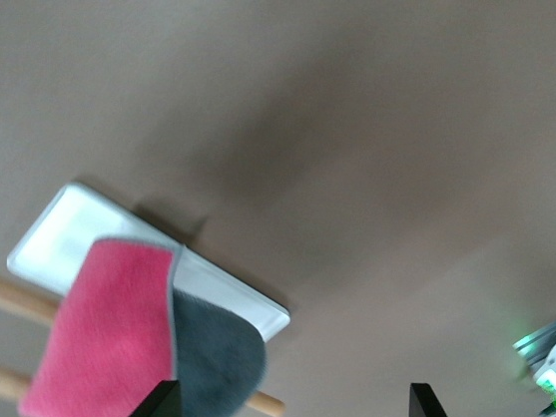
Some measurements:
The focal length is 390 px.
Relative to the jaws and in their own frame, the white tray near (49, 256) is 23.3 cm left, 3.5 cm up and 18.2 cm forward.
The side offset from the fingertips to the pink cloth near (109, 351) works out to 12.9 cm left.
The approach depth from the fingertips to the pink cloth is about 8.6 cm.
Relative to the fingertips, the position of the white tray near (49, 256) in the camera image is higher.
